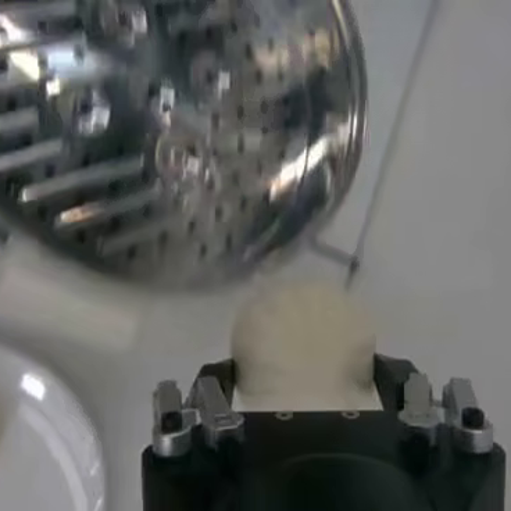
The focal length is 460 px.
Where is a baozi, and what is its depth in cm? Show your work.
Location: (300, 343)
Endpoints: (231, 345), (374, 345)
Size in the image = 374 - 231 = 143 px
Actual size ~ 7.3 cm
Depth = focal length * actual size / size in the image = 460 * 7.3 / 143 = 23.5 cm
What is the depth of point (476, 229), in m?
0.544
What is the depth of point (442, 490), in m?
0.137
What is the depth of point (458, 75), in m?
0.590
